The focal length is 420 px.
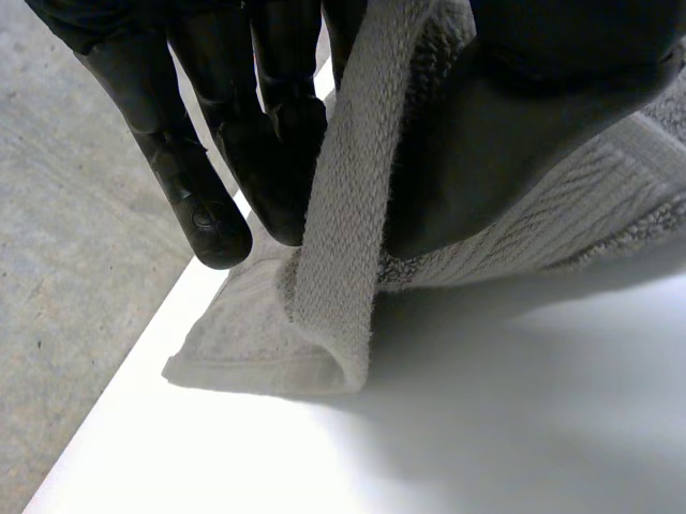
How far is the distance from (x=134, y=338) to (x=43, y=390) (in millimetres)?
120

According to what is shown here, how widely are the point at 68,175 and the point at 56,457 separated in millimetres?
375

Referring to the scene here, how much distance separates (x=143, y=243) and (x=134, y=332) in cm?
13.3

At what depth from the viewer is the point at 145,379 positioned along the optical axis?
0.470 meters

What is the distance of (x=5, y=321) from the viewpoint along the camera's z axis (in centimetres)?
51.8

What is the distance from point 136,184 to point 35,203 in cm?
13.3

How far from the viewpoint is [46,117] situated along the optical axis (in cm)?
58.2

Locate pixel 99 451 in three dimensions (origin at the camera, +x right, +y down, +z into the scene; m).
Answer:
(-0.256, 0.199, 0.435)

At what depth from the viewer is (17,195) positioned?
54.6 cm

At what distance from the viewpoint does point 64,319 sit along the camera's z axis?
1.821ft

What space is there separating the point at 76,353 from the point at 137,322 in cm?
8.4

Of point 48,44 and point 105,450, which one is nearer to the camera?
point 105,450

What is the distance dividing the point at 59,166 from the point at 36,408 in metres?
0.323

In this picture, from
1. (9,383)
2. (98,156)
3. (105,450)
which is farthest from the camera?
(98,156)

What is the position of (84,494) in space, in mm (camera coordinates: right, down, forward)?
(-245, 221, 393)

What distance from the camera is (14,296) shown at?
1.729 ft

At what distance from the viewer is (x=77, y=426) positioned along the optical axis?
0.543 m

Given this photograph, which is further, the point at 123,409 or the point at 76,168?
the point at 76,168

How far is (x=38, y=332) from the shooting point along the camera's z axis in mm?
535

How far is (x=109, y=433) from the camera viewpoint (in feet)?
1.460

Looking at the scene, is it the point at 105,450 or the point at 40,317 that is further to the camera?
the point at 40,317

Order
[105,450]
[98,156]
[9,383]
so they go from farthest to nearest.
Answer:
1. [98,156]
2. [9,383]
3. [105,450]

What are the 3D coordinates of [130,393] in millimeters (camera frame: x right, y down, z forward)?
(-244, 152, 477)
